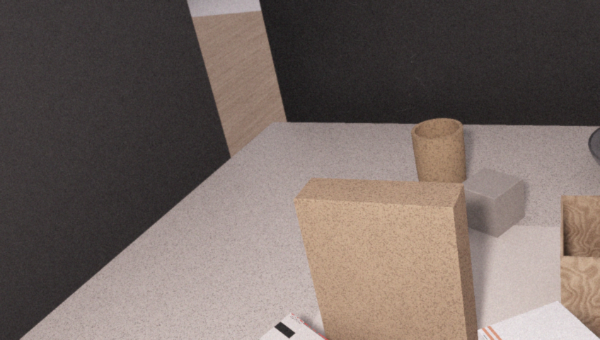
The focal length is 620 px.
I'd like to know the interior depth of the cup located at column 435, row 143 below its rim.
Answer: about 78 millimeters
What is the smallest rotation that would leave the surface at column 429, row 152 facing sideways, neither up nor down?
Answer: about 0 degrees
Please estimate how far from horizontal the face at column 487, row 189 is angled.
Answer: about 0 degrees
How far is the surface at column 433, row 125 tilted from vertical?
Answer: about 0 degrees
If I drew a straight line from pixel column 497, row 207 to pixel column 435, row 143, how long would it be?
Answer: about 102 millimeters
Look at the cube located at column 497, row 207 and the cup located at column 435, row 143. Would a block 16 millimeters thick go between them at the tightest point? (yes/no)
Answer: yes
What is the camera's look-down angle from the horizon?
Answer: about 26 degrees
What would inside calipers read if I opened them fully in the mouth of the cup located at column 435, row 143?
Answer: about 50 millimeters
